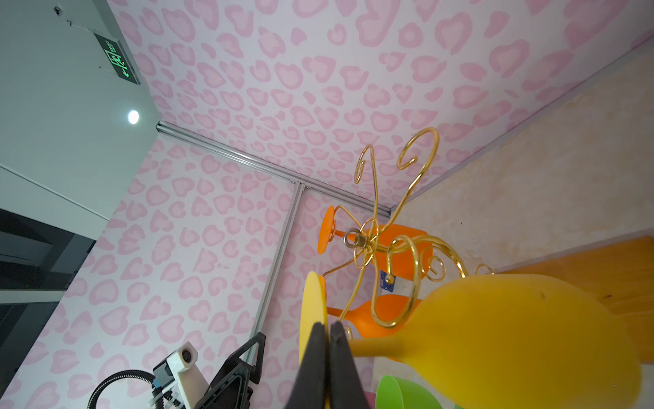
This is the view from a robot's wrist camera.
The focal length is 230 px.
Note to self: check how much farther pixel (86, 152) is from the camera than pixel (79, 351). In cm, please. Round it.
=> 115 cm
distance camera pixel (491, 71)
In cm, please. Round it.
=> 44 cm
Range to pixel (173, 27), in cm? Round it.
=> 53 cm
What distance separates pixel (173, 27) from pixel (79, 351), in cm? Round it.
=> 83 cm
